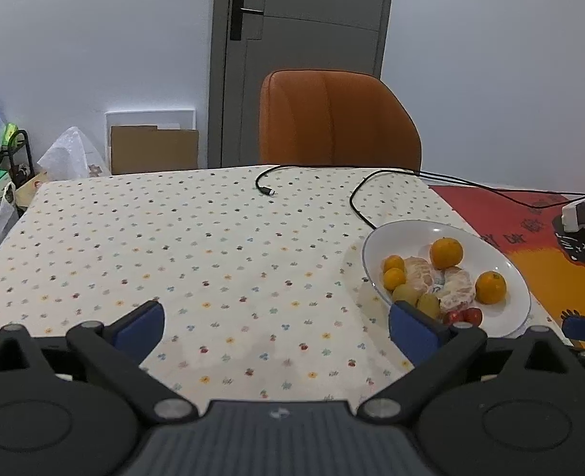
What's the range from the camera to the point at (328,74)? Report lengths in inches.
About 31.9 in
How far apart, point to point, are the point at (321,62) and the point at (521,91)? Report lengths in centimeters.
About 106.0 cm
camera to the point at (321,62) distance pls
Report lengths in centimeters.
About 166.5 cm
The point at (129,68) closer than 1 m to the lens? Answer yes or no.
No
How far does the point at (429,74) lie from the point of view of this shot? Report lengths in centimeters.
About 135.7 cm
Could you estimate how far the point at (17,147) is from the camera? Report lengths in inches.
About 54.2 in
